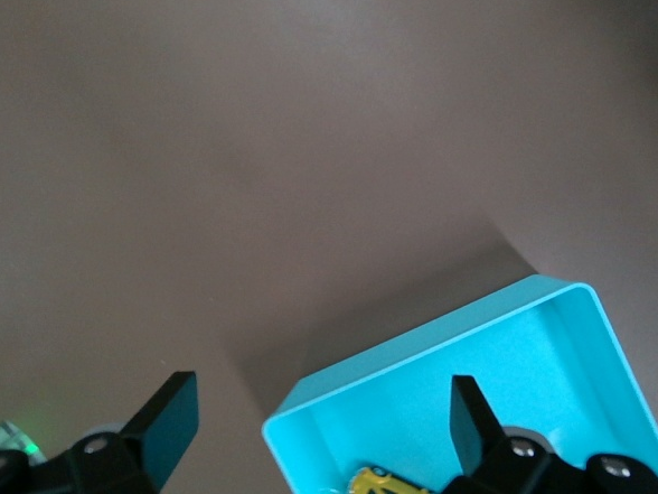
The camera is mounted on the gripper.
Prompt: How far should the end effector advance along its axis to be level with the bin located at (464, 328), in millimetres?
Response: Along where the gripper points, the separation between its tips and the bin located at (464, 328) is 215 mm.

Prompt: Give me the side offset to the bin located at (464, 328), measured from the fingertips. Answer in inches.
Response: Lining my fingers up with the bin located at (464, 328) takes a sideways move of 4.3 in right.

